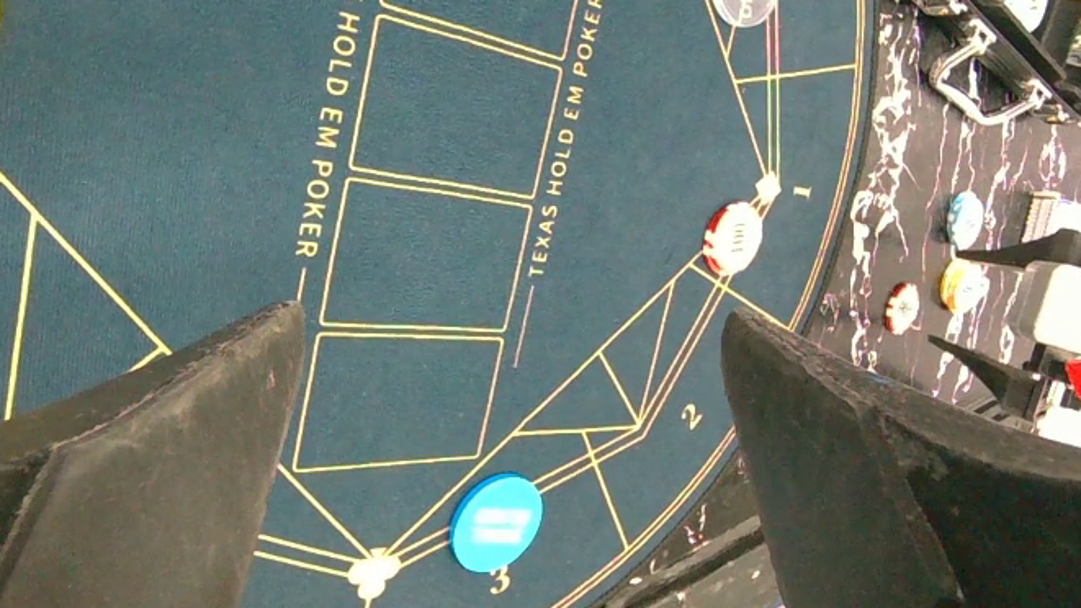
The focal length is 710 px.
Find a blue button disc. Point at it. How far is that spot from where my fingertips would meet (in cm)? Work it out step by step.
Where the fingertips would meet: at (508, 319), depth ~ 14.9 cm
Blue button disc: at (496, 522), depth ~ 34.4 cm
Ahead = object depth - fingertip depth = 34.4 - 14.9 = 19.5 cm
Right of the fingertips ~ -0.9 cm
Down from the fingertips ~ 12.2 cm
Distance = sqrt(ahead**2 + right**2 + down**2) = sqrt(19.5**2 + (-0.9)**2 + 12.2**2) = 23.0 cm
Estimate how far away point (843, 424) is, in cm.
9.4
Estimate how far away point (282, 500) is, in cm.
28.7
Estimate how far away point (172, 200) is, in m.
0.242
